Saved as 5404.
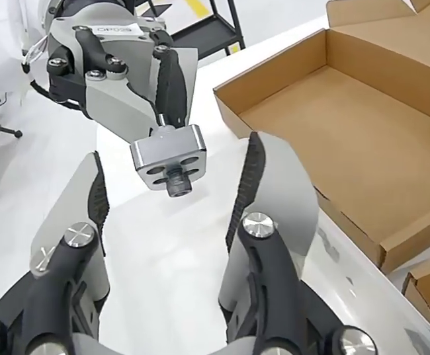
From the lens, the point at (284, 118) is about 50.3 cm away.
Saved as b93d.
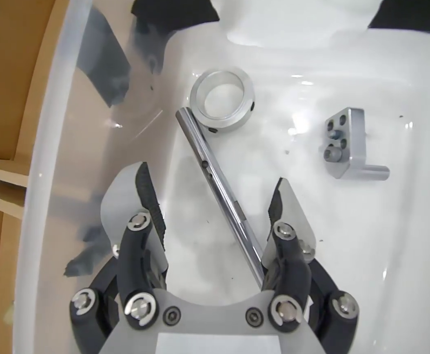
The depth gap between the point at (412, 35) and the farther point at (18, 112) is 9.2 cm.
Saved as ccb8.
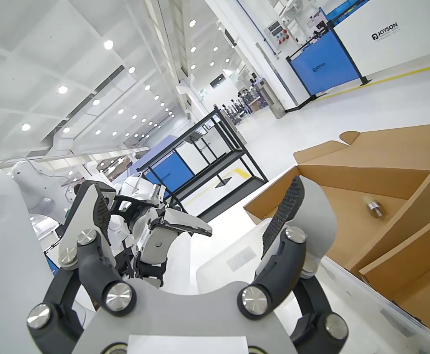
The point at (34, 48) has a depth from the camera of 259.6 cm.
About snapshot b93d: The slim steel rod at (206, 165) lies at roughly 14.9 cm from the camera.
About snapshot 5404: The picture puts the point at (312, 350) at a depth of 7.4 cm.
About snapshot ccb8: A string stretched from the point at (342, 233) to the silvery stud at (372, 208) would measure 7.1 cm.
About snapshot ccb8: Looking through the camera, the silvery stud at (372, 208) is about 36.2 cm away.
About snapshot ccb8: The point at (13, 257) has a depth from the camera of 26.9 cm.
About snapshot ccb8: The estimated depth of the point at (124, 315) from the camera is 5.4 cm.
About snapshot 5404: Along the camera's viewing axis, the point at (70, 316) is 7.0 cm out.
